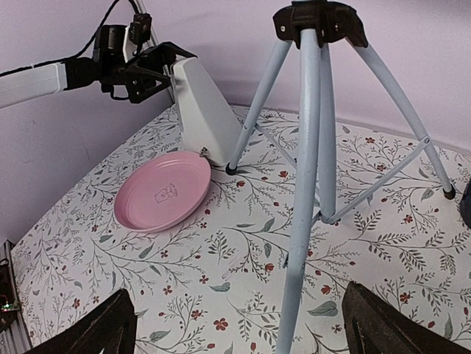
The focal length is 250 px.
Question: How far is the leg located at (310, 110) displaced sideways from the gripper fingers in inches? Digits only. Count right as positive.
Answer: 1.7

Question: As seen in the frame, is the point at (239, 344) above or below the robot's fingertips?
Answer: below

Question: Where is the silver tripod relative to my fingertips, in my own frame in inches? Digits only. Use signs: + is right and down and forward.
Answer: 1.8, -4.5, 3.6

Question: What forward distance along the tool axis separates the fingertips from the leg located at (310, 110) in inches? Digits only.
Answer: 3.2

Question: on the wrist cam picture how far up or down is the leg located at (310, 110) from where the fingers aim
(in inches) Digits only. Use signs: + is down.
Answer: -2.4

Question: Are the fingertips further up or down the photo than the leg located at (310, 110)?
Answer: down

